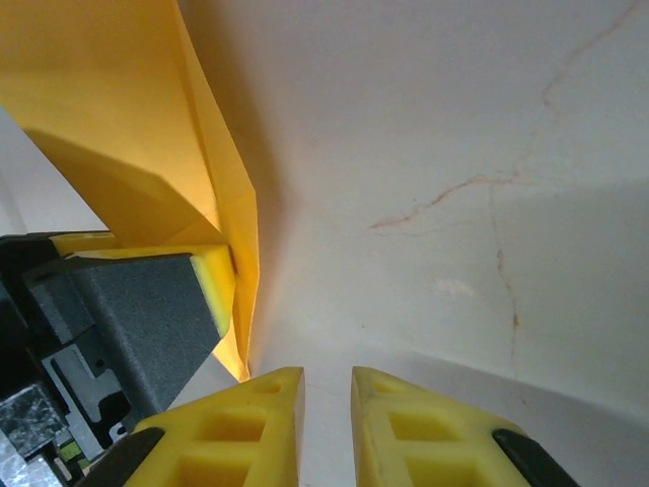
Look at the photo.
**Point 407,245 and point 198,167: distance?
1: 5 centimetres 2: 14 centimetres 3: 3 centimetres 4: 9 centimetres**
4

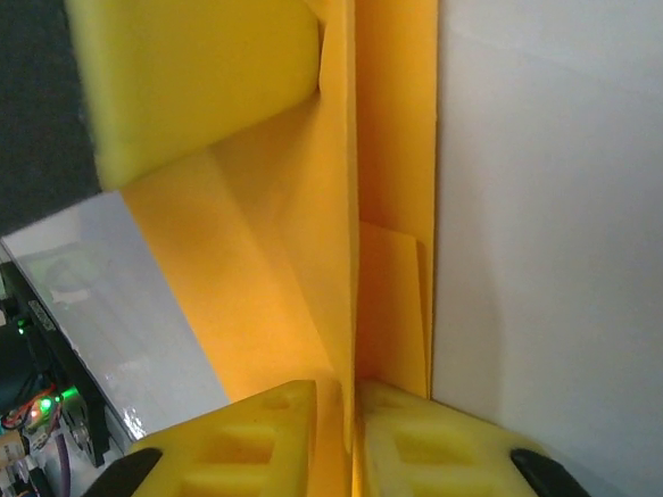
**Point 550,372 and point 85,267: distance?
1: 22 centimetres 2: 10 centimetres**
1

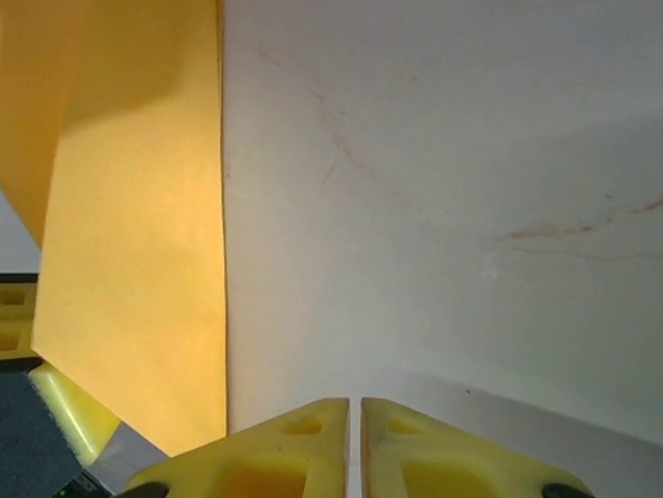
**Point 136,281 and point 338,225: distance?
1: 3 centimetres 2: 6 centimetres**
2

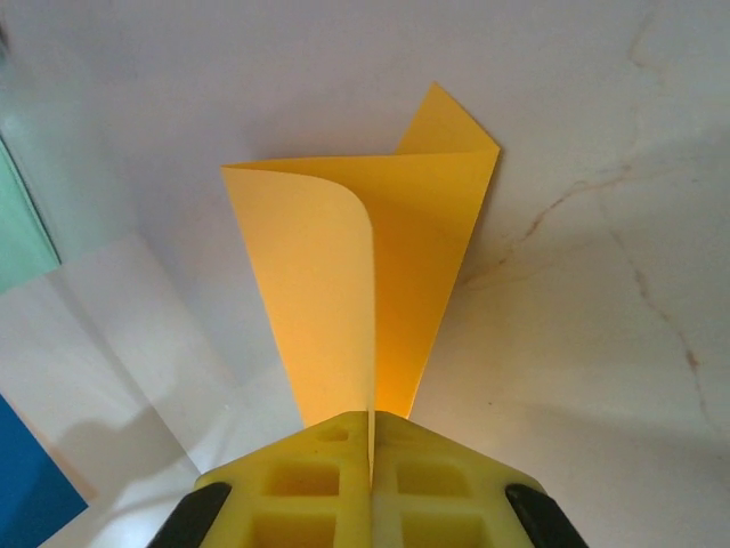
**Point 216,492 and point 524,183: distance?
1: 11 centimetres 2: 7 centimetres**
2

